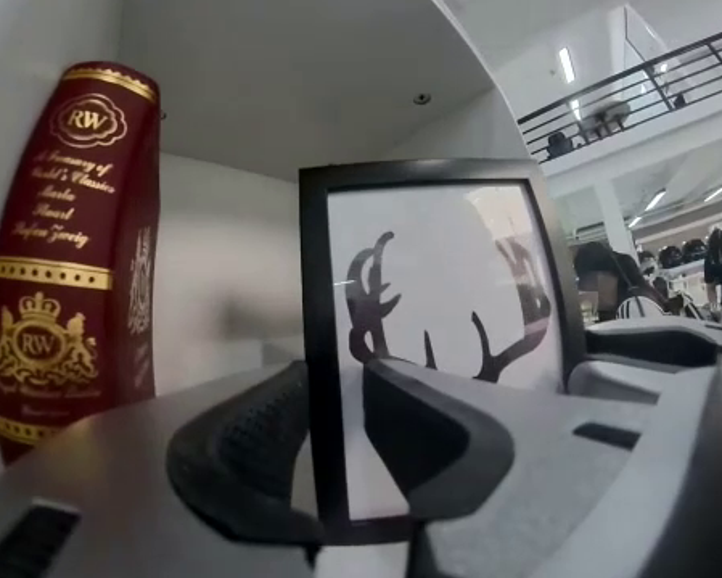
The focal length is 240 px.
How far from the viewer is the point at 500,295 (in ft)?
0.407

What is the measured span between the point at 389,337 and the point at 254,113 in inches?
7.68

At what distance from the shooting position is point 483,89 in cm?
15.0

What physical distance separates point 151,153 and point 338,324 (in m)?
0.124

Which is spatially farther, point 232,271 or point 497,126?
point 232,271

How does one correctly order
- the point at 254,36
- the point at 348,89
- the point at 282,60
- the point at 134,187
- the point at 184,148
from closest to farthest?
the point at 134,187, the point at 254,36, the point at 282,60, the point at 348,89, the point at 184,148

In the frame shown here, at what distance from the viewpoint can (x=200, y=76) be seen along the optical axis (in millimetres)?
105

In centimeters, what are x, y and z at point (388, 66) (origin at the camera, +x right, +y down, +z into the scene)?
(2.3, -15.3, 12.8)

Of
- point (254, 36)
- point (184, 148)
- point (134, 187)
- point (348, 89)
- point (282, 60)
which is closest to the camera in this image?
point (134, 187)

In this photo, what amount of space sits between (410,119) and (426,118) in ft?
0.050

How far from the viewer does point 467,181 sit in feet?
0.401

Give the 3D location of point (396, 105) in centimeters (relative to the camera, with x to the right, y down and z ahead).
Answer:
(3.3, -15.1, 16.8)

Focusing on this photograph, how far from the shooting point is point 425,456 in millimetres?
73

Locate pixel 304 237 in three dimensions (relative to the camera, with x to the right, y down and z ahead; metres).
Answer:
(-0.028, -0.025, 0.116)

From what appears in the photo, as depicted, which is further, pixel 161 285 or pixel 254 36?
pixel 161 285

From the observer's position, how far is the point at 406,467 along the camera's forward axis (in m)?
0.082

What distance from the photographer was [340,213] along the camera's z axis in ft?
0.387

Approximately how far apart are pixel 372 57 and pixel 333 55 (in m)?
0.026

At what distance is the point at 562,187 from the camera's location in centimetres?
250.2

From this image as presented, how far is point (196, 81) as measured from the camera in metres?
0.108

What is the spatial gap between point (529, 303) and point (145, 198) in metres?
0.213

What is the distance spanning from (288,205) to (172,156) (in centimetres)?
14.0

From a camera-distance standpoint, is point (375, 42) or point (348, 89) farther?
point (348, 89)
